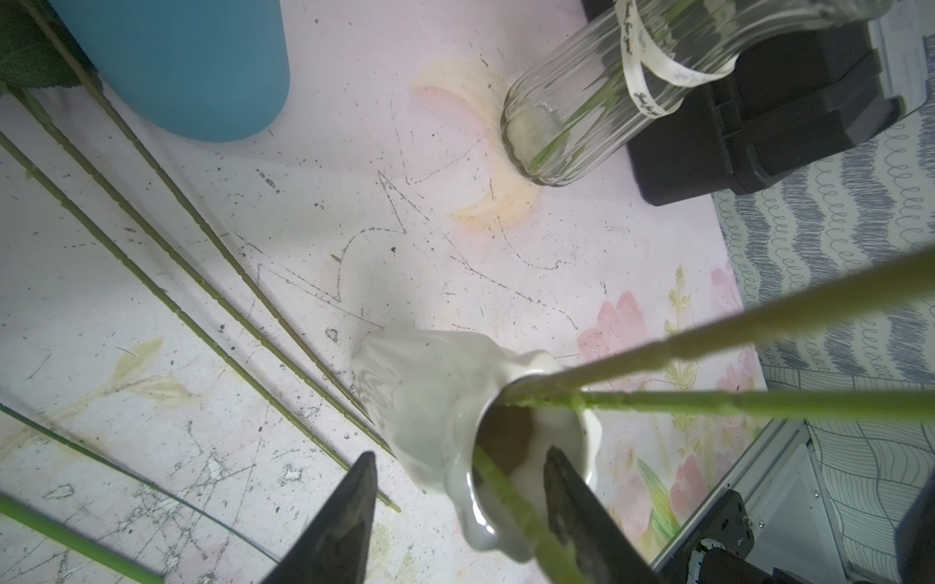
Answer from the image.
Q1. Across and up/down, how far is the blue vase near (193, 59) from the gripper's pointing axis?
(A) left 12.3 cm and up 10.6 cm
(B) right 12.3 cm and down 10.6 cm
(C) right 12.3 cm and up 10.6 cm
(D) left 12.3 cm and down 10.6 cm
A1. (A) left 12.3 cm and up 10.6 cm

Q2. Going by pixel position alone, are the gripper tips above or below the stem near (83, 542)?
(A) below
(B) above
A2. (B) above

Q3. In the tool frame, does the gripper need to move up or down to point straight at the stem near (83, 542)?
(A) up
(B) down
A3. (B) down

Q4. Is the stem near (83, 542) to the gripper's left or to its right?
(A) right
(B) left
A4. (B) left

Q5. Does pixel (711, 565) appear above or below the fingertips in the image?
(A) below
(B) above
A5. (A) below

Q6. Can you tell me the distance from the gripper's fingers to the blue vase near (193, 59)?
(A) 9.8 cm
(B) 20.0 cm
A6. (B) 20.0 cm

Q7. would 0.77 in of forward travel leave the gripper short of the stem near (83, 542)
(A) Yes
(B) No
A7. (A) Yes

